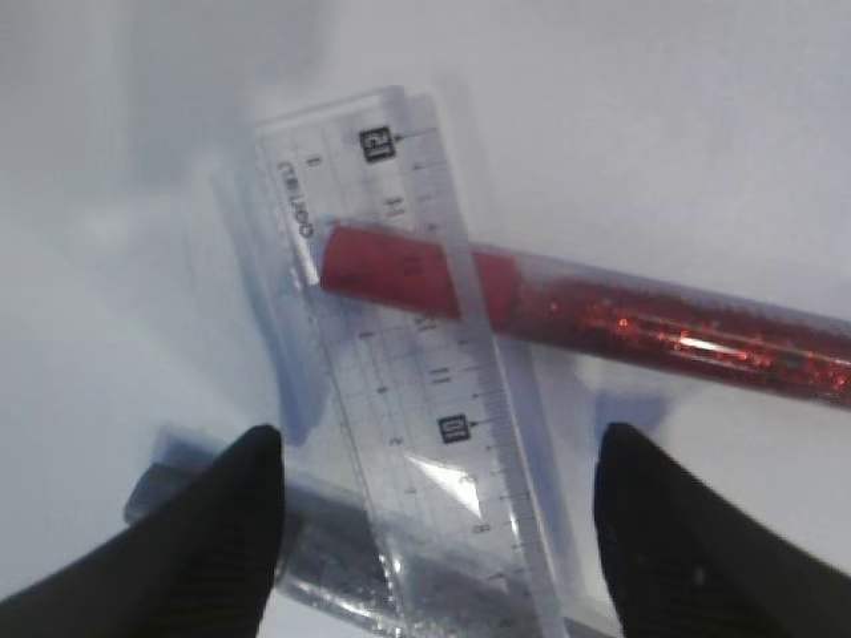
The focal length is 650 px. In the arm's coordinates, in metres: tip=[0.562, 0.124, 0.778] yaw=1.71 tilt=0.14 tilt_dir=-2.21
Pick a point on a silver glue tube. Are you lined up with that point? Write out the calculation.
Silver glue tube: pixel (319, 566)
Spot straight below the gripper: (438, 470)
Error right in the image ~ -0.022 m
Error up in the image ~ -0.022 m
Image right, in the arm's axes = (cos(yaw), sin(yaw)) = (cos(1.71), sin(1.71)) = (-0.139, 0.990)
Image up, in the arm's axes = (-sin(yaw), cos(yaw)) = (-0.990, -0.139)
Move = error right * image right + error up * image up = -0.022 * (-0.139, 0.990) + (-0.022) * (-0.990, -0.139) = (0.025, -0.019) m
Target = tip + move = (0.562, 0.124) + (0.025, -0.019) = (0.587, 0.105) m
Length of the move = sqrt(0.025**2 + (-0.019)**2) = 0.031 m
Lined up (within 0.02 m)? 0.031 >= 0.02, so no
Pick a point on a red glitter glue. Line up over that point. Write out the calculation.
Red glitter glue: pixel (638, 320)
Spot straight below the gripper: (438, 470)
Error right in the image ~ 0.034 m
Error up in the image ~ 0.030 m
Image right, in the arm's axes = (cos(yaw), sin(yaw)) = (cos(1.71), sin(1.71)) = (-0.139, 0.990)
Image up, in the arm's axes = (-sin(yaw), cos(yaw)) = (-0.990, -0.139)
Move = error right * image right + error up * image up = 0.034 * (-0.139, 0.990) + 0.030 * (-0.990, -0.139) = (-0.034, 0.029) m
Target = tip + move = (0.562, 0.124) + (-0.034, 0.029) = (0.528, 0.153) m
Length of the move = sqrt((-0.034)**2 + 0.029**2) = 0.045 m
Lined up before moving (within 0.02 m)? 0.045 >= 0.02, so no
